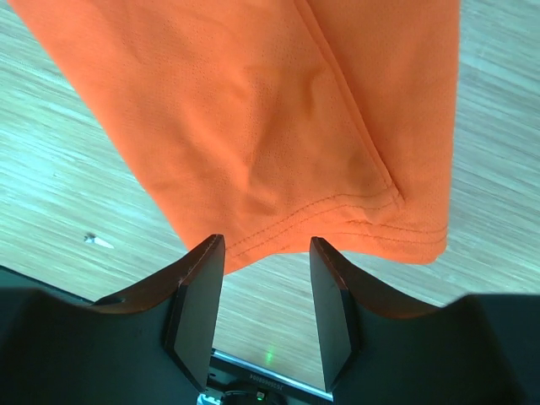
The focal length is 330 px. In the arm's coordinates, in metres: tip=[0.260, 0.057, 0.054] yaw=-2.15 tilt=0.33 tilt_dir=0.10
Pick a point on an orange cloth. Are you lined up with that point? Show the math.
Orange cloth: at (276, 124)
Where the gripper would land: (278, 202)
Gap right in the image ~ -0.003 m
Gap up in the image ~ 0.042 m
Image right, in the arm's axes = (cos(yaw), sin(yaw)) = (cos(-2.15), sin(-2.15)) = (-0.547, -0.837)
Image up, in the arm's axes = (-sin(yaw), cos(yaw)) = (0.837, -0.547)
Move = gap right * image right + gap up * image up = -0.003 * (-0.547, -0.837) + 0.042 * (0.837, -0.547) = (0.037, -0.020) m
New position = tip + move = (0.260, 0.057) + (0.037, -0.020) = (0.297, 0.037) m
Distance to move = sqrt(0.037**2 + (-0.020)**2) = 0.042 m
Lined up (within 0.02 m)? 0.042 >= 0.02, so no
